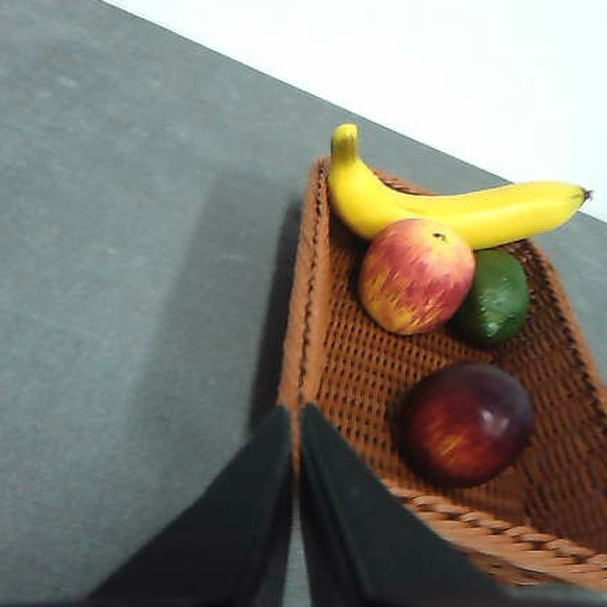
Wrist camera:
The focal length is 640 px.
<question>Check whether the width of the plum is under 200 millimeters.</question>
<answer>Yes.</answer>
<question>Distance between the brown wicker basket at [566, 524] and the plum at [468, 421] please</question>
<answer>Roughly 84 millimeters.</answer>
